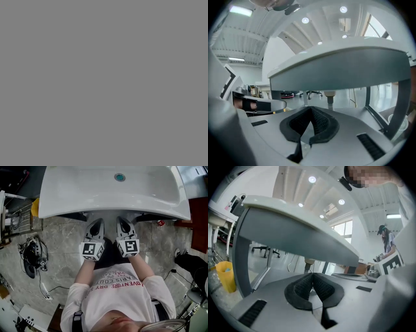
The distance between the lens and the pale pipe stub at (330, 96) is 0.9 ft.
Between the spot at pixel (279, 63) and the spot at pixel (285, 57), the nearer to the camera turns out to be the spot at pixel (279, 63).
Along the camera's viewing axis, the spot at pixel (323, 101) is 3.1 ft out.
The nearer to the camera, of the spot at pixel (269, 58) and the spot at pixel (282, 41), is the spot at pixel (269, 58).
